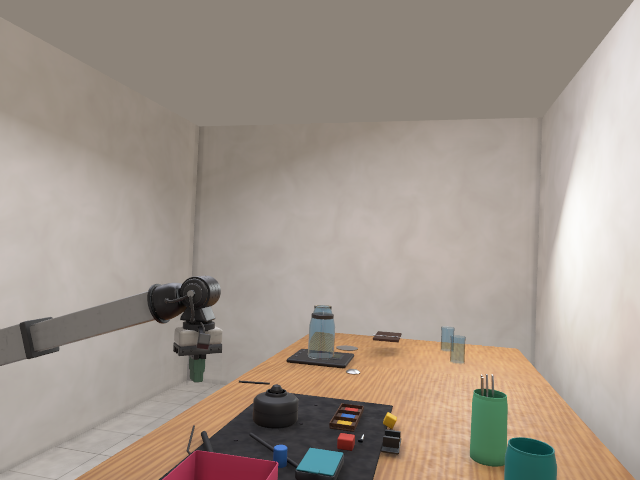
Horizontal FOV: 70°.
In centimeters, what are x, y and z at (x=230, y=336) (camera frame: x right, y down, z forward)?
(-89.1, 96.0, 455.7)

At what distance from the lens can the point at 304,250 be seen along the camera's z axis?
14.444ft

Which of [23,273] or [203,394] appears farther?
[203,394]

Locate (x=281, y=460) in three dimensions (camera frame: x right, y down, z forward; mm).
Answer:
(-110, 632, 1313)

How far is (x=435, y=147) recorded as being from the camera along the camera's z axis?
4138mm

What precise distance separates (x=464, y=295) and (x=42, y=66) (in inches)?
141.01

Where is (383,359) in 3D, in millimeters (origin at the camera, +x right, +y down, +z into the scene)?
(381, 716, 2745)

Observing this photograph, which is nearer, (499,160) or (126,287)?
(126,287)

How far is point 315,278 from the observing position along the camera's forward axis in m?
4.367

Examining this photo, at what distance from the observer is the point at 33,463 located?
9.186 feet

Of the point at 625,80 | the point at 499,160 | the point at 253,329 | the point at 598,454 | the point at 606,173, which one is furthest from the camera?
the point at 253,329

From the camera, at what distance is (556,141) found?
3429mm

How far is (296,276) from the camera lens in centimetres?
441.3

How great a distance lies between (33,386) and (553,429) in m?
2.903

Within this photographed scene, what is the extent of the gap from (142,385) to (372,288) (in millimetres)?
2187

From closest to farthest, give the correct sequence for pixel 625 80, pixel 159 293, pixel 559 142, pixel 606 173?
pixel 159 293, pixel 625 80, pixel 606 173, pixel 559 142

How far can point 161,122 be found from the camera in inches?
160.34

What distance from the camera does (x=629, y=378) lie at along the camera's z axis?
2.027m

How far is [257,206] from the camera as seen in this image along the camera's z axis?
4.534 meters

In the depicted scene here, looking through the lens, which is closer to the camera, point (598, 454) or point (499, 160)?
point (598, 454)

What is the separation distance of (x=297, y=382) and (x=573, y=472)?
1.191 meters

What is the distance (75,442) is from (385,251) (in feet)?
9.257

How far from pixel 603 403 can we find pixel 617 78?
64.43 inches
